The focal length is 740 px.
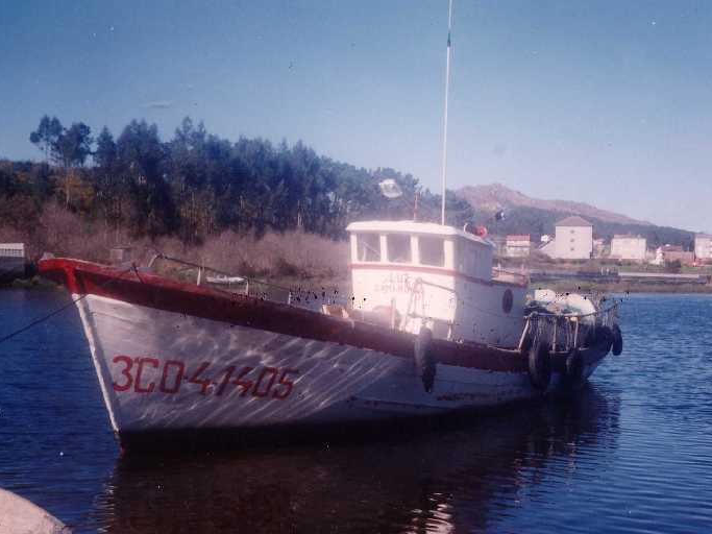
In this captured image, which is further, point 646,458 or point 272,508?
point 646,458

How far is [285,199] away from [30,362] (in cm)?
4512

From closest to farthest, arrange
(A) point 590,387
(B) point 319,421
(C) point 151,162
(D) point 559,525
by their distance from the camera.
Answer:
1. (D) point 559,525
2. (B) point 319,421
3. (A) point 590,387
4. (C) point 151,162

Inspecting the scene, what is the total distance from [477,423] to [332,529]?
266 inches

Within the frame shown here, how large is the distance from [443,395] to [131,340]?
6.05 meters

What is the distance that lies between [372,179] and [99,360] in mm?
43301

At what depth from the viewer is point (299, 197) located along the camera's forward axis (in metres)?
64.3

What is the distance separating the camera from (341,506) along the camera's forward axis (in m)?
9.30

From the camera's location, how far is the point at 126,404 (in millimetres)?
10127

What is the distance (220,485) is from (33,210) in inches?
2204

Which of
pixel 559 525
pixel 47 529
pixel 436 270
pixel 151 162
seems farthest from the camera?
pixel 151 162

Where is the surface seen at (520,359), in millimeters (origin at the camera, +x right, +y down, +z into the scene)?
(3501, 1961, 15731)

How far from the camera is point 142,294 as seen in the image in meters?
9.65

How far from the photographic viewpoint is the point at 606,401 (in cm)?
1858

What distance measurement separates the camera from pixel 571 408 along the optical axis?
1752 cm

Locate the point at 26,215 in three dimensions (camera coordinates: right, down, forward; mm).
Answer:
(-26463, -4147, 58967)

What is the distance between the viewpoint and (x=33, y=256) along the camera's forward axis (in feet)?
169

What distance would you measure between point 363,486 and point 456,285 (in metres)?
4.83

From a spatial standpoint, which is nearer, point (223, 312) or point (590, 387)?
point (223, 312)

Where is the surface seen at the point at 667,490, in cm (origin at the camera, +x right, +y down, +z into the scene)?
(442, 317, 1052)

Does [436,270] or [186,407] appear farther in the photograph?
[436,270]

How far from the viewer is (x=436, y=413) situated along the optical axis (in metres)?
13.6

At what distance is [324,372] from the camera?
11.2m
